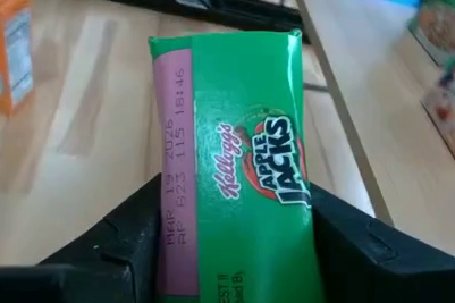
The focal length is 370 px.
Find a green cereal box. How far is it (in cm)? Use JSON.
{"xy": [241, 286], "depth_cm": 7.3}
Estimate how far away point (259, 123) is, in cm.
8.3
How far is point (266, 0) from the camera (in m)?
0.670
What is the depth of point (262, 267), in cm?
7.4
